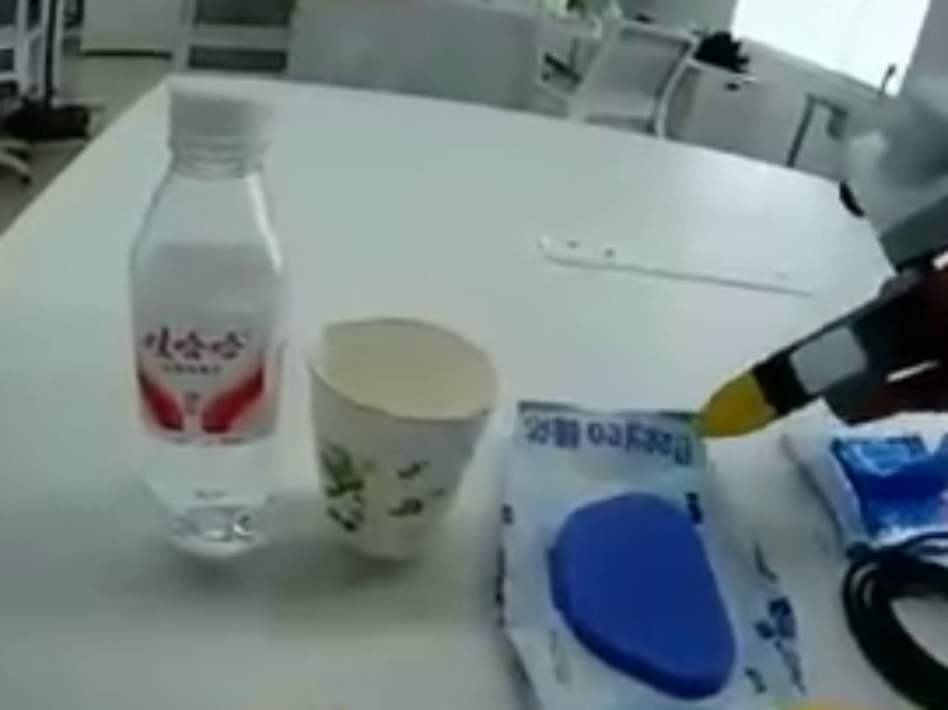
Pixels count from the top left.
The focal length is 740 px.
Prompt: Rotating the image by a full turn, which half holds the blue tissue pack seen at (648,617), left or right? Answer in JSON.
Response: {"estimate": "right"}

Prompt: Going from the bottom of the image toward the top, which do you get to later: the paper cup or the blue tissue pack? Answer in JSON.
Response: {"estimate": "the paper cup"}

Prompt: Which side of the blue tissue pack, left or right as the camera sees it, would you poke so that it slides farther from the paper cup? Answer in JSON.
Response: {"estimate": "left"}

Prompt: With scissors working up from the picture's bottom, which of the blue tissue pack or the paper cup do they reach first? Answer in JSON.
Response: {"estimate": "the blue tissue pack"}

